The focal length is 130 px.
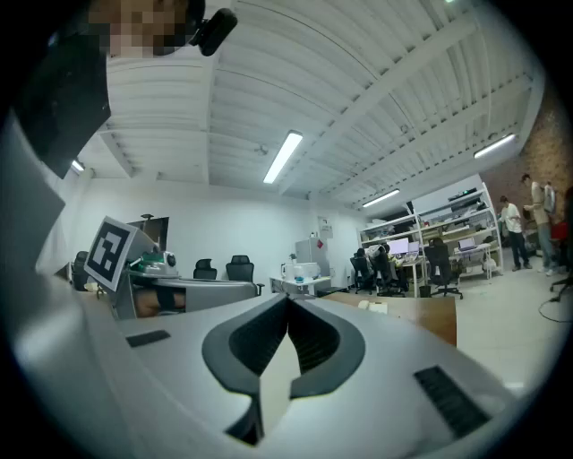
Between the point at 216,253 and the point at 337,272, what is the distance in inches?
113.51

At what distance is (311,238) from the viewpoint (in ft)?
8.706

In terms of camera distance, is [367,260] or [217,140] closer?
[217,140]

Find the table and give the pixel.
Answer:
(421, 318)

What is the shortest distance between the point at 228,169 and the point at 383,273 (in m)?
3.682

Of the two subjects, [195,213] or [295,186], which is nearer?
[195,213]

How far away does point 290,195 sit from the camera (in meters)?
3.551

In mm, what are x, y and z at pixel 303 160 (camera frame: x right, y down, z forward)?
(286, -1182, 2264)

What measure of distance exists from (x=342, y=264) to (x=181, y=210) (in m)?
4.016

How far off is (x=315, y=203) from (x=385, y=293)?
276.3 centimetres

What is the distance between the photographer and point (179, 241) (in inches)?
81.05

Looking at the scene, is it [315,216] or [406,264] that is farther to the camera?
[315,216]

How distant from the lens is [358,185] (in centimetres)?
332.1

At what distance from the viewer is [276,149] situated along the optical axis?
1.983m

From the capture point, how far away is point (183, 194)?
227.1cm

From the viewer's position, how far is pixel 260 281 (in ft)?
8.355

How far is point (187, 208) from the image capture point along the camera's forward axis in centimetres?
225.6

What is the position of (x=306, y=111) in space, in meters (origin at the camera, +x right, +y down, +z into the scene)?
(0.240, -1.489, 1.417)
